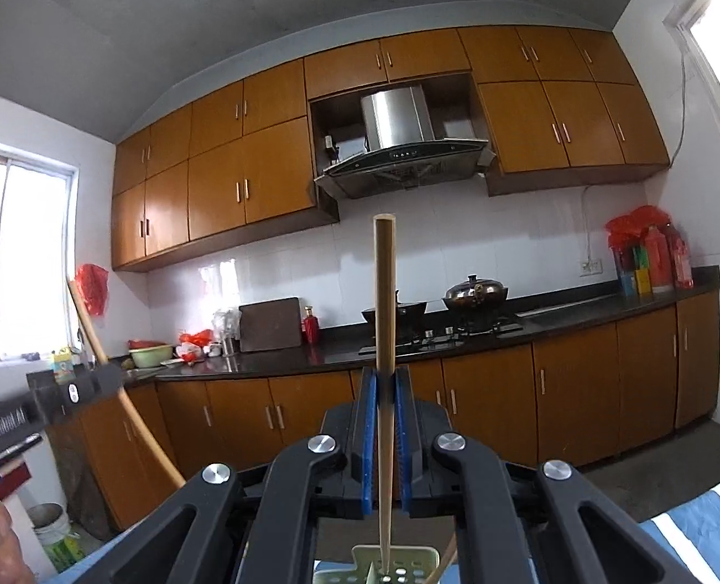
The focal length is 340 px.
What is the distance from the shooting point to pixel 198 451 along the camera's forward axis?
5.117 ft

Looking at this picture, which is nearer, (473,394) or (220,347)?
(473,394)

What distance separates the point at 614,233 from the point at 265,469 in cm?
211.7

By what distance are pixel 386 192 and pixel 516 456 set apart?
1.544 metres

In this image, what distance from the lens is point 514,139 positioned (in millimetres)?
1425

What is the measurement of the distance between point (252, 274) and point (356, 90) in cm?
126.9

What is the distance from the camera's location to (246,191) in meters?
1.704

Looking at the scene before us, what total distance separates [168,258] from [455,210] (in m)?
1.854

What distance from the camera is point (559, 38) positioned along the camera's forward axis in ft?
4.385

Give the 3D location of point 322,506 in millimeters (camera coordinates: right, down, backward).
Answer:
(-10, 49, -67)

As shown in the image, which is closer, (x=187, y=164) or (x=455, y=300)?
(x=455, y=300)

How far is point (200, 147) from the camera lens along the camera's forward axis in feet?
5.847

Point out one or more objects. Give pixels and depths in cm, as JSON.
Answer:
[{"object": "chopstick", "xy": [385, 346], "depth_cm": 11.1}]

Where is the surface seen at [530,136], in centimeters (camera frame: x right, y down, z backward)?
(82.5, -77.4, -140.7)

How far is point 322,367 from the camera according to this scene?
1402 millimetres

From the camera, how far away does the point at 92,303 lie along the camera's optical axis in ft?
5.478

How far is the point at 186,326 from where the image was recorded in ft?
7.267

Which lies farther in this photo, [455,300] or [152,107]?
[152,107]
